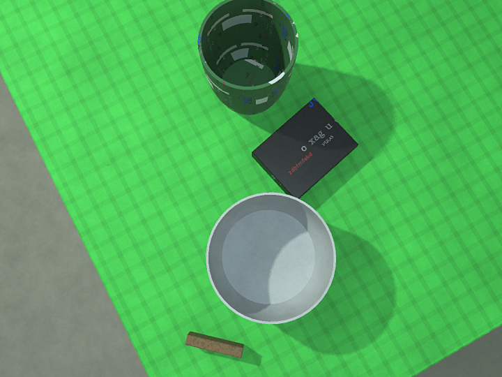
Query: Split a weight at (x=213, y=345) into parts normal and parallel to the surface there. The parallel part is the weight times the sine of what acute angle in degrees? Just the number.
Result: 1
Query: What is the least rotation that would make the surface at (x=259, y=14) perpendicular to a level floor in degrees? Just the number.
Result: 1
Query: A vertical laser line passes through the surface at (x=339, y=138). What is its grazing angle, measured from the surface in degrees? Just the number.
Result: 90
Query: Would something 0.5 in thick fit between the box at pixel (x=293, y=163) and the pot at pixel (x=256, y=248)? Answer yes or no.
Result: No
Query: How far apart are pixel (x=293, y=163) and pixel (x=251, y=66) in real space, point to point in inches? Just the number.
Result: 4.4
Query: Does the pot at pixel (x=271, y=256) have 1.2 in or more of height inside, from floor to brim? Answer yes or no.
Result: Yes
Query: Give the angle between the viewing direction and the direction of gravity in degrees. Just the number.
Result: 8
